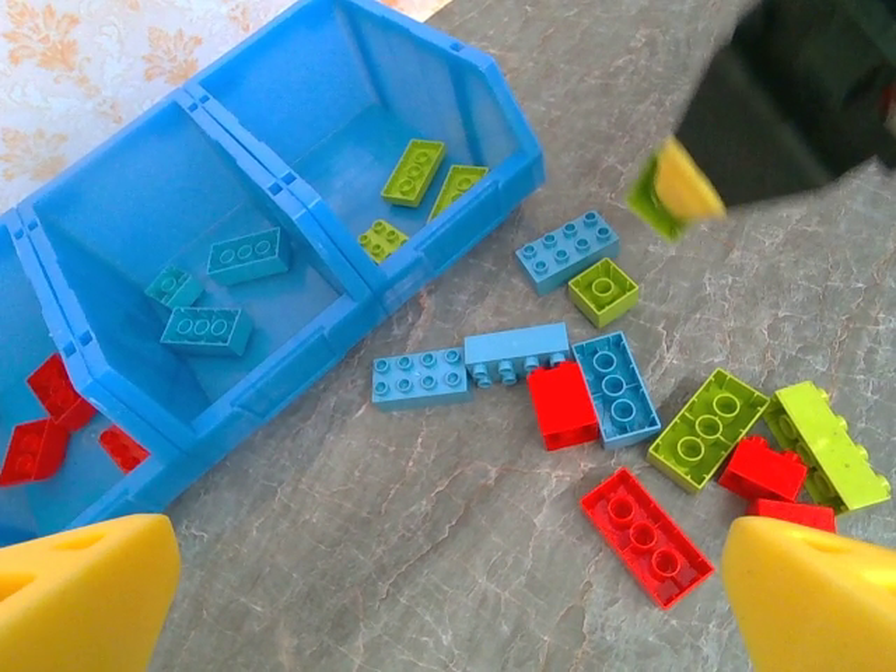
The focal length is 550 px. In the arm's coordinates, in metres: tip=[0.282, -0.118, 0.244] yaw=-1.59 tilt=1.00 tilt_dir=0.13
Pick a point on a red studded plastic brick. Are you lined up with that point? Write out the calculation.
Red studded plastic brick: pixel (648, 542)
Going straight down, the gripper lands at: (550, 620)
Error right in the picture ≈ 0.054 m
Error up in the picture ≈ 0.034 m
Picture right, in the arm's axes = (cos(yaw), sin(yaw)) = (cos(-1.59), sin(-1.59)) = (-0.019, -1.000)
Picture up, in the arm's axes = (-sin(yaw), cos(yaw)) = (1.000, -0.019)
Move = error right × picture right + error up × picture up = 0.054 × (-0.019, -1.000) + 0.034 × (1.000, -0.019) = (0.033, -0.055) m
Goal = tip + move = (0.282, -0.118) + (0.033, -0.055) = (0.315, -0.173) m
Length of the move = √(0.033² + (-0.055)²) = 0.064 m
Lined up (within 0.02 m)? 0.064 ≥ 0.02, so no
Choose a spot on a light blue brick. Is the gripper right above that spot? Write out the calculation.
Light blue brick: pixel (501, 356)
Going straight down, the gripper lands at: (550, 620)
Error right in the picture ≈ -0.014 m
Error up in the picture ≈ 0.143 m
Picture right, in the arm's axes = (cos(yaw), sin(yaw)) = (cos(-1.59), sin(-1.59)) = (-0.019, -1.000)
Picture up, in the arm's axes = (-sin(yaw), cos(yaw)) = (1.000, -0.019)
Move = error right × picture right + error up × picture up = -0.014 × (-0.019, -1.000) + 0.143 × (1.000, -0.019) = (0.143, 0.011) m
Goal = tip + move = (0.282, -0.118) + (0.143, 0.011) = (0.425, -0.107) m
Length of the move = √(0.143² + 0.011²) = 0.143 m
Lined up (within 0.02 m)? 0.143 ≥ 0.02, so no
